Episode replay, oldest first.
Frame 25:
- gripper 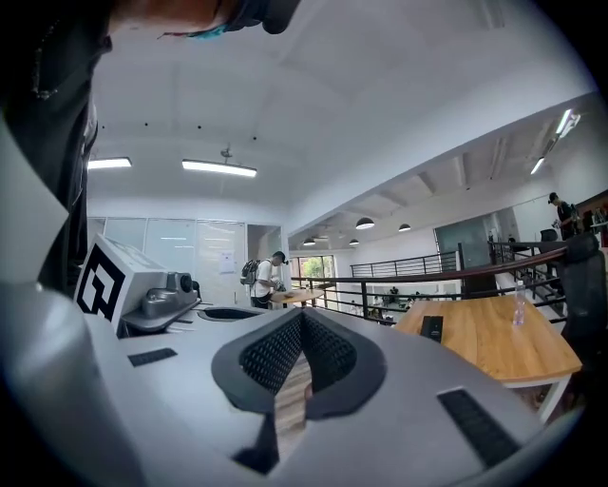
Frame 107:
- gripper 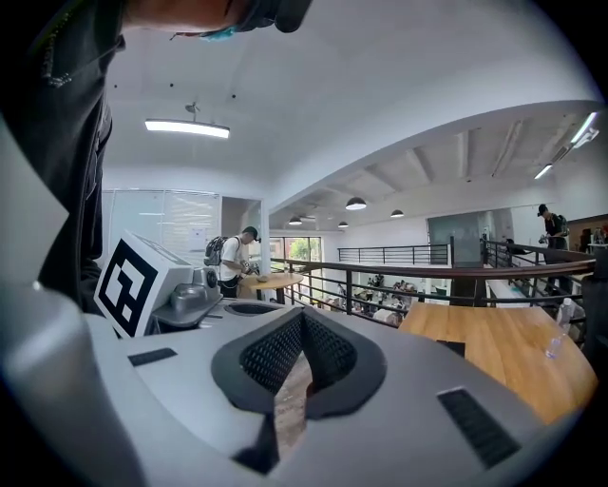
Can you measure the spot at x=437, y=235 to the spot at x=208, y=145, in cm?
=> 776 centimetres
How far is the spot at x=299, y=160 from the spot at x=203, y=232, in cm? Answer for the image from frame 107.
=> 209 centimetres
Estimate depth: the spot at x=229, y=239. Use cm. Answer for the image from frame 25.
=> 280 centimetres
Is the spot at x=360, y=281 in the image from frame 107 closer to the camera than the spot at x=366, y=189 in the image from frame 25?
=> no
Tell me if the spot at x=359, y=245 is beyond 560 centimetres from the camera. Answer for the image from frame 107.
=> yes
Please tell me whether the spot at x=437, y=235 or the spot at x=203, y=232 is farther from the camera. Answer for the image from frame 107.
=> the spot at x=437, y=235
